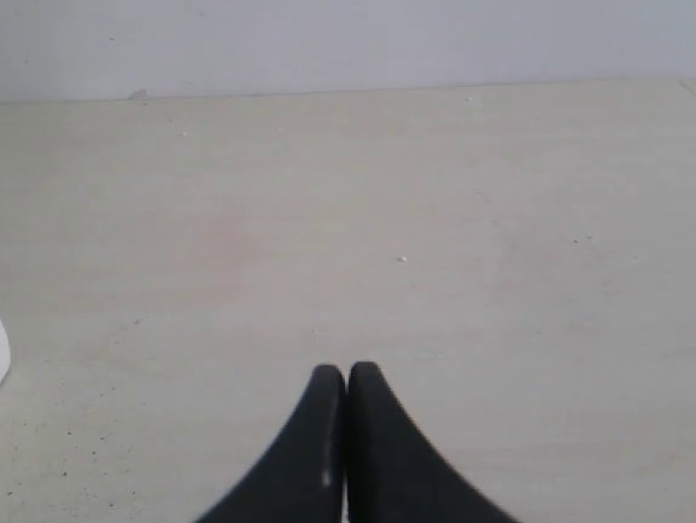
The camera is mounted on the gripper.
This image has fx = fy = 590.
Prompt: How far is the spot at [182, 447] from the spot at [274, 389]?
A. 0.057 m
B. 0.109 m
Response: A

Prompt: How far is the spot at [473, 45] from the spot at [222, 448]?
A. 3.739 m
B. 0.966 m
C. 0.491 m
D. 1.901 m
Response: C

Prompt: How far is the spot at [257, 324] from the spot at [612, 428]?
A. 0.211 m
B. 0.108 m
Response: A

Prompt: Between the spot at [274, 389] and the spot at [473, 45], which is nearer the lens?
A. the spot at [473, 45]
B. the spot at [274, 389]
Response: B

